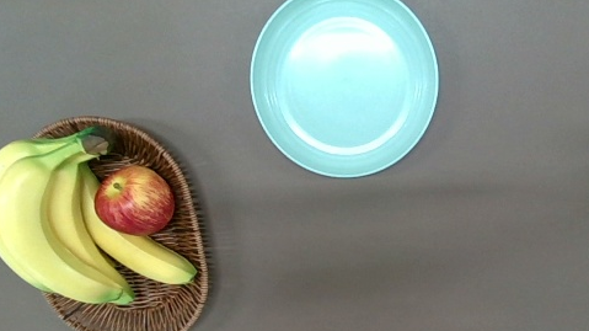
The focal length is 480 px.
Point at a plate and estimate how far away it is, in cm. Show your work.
Pixel: (343, 71)
Edges: (251, 79), (438, 79)
Apparent size = 438 - 251 = 187 px
Physical size: about 19.7 cm
Distance = focal length * physical size / apparent size = 480 * 19.7 / 187 = 50.6 cm
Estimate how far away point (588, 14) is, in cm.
50.0
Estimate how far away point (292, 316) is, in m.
0.607
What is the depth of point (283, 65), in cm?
51.2
